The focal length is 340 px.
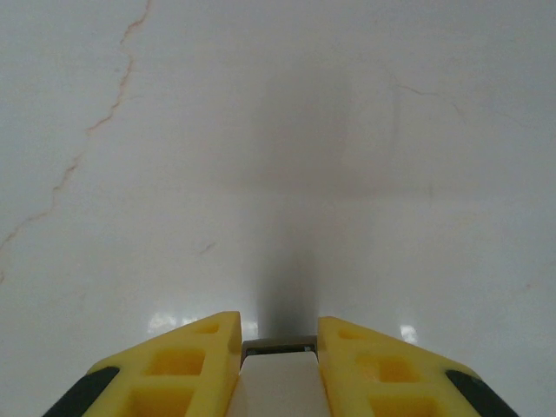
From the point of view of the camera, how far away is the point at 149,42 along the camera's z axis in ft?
0.379

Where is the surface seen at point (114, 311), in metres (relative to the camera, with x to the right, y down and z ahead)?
(-0.070, 0.045, 0.147)

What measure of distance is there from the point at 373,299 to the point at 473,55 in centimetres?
9.3

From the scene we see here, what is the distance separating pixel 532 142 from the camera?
0.377 ft

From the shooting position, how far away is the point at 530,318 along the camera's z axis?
133mm

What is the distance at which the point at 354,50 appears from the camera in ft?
0.365

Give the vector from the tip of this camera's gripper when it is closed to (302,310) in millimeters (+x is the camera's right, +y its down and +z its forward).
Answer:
(9, 8, 46)

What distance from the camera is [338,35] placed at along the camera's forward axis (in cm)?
11.0

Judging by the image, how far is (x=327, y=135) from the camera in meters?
0.120

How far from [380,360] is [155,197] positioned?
0.320ft

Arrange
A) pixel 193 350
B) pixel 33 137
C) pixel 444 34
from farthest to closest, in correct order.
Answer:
pixel 33 137
pixel 444 34
pixel 193 350

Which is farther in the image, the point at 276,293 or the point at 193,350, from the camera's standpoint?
the point at 276,293

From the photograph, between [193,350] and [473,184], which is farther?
[473,184]

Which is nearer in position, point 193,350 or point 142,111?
point 193,350

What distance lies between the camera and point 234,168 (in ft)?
0.412

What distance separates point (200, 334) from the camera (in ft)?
0.258

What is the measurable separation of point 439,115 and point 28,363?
20.6 centimetres

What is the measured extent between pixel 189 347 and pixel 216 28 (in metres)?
0.098

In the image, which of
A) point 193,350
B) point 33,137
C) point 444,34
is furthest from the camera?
point 33,137

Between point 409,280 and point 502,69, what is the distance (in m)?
0.080

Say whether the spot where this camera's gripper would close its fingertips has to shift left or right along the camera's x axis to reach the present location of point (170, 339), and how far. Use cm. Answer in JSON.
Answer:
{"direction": "left", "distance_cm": 2.5}

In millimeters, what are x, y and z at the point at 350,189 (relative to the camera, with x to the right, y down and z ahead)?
(27, -7, 124)

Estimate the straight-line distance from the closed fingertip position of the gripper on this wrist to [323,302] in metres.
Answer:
0.048

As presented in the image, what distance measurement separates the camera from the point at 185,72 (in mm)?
117

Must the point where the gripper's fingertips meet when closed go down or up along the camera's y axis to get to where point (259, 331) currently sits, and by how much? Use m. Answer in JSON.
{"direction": "down", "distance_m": 0.018}

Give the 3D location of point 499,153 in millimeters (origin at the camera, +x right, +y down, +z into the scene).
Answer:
(77, -19, 117)
